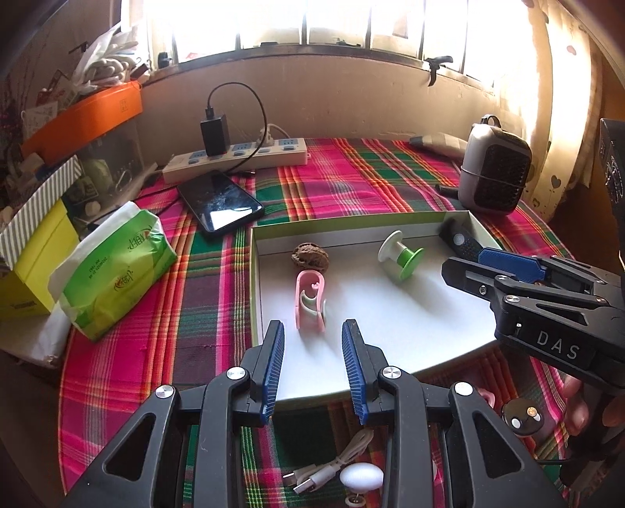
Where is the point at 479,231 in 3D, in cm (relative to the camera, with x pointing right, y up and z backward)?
(18.7, 3.8, -21.9)

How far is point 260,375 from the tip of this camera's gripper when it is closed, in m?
0.057

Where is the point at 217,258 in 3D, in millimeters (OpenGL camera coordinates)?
(-95, 7, -228)

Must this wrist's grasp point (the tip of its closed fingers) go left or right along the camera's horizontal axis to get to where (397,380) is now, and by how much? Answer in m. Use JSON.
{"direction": "right", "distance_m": 0.030}

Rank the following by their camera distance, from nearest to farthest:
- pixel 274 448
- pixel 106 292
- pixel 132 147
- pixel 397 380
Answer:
1. pixel 397 380
2. pixel 274 448
3. pixel 106 292
4. pixel 132 147

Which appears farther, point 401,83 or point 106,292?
point 401,83

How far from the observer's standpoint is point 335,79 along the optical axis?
0.403 meters

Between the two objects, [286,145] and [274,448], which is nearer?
[274,448]

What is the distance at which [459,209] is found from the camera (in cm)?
29.8

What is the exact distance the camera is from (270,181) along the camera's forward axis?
0.329 meters

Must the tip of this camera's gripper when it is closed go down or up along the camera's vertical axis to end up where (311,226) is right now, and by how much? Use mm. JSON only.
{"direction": "up", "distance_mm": 70}

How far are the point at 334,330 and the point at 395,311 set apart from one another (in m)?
0.055

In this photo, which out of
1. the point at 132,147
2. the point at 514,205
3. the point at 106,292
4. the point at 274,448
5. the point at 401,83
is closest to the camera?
the point at 274,448

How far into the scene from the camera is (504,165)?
0.753 feet

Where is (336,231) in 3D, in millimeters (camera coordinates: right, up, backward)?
(22, 32, -224)

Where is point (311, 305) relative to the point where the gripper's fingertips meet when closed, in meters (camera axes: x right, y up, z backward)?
(-0.001, 0.005, -0.050)

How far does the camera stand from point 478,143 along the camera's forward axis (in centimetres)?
22.7

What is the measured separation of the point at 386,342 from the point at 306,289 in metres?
0.075

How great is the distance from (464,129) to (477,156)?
0.415 m

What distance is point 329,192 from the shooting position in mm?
309

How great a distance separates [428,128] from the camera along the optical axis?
0.501 m

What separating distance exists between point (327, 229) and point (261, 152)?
0.741ft

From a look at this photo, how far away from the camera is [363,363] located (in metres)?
0.084

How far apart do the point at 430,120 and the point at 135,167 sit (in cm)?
71.3

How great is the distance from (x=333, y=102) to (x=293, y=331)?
49.4 cm

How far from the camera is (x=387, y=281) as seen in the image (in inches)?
8.20
